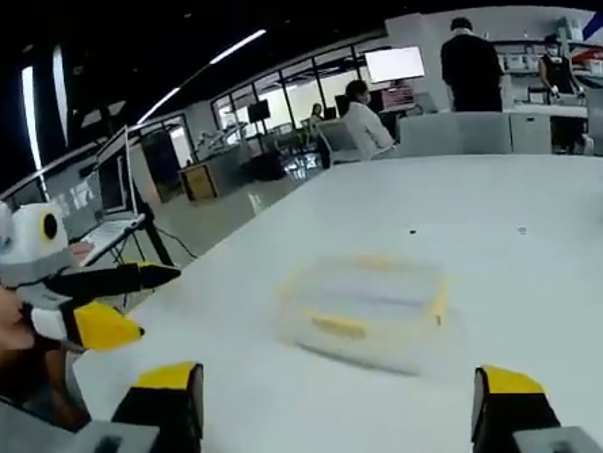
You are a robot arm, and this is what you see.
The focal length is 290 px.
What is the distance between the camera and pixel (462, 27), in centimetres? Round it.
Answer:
Its depth is about 162cm.
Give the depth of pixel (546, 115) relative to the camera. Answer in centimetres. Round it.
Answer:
That's 173cm.
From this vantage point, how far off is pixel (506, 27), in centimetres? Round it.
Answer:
290cm or so.
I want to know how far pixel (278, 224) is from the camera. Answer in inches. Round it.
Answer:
Roughly 30in from the viewpoint.
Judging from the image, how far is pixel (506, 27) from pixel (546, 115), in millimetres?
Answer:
Around 2782mm.
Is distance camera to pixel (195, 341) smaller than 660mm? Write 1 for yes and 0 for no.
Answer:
1
